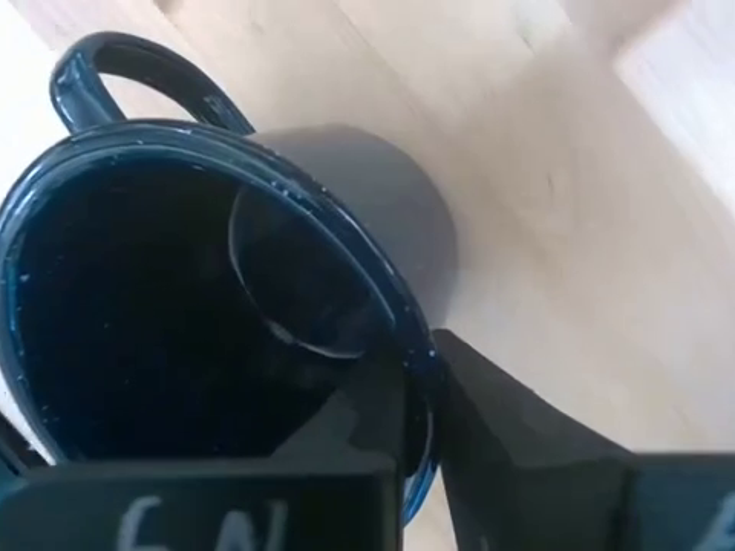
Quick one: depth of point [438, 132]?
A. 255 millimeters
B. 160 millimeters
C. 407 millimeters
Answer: B. 160 millimeters
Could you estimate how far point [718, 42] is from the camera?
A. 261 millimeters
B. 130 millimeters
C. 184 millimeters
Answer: B. 130 millimeters
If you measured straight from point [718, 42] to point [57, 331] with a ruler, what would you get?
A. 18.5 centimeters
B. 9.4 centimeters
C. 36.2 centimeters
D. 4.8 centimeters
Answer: A. 18.5 centimeters
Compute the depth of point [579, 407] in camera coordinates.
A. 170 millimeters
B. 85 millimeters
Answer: A. 170 millimeters
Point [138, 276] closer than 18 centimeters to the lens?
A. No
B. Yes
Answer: B. Yes
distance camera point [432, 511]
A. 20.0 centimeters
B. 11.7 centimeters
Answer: A. 20.0 centimeters
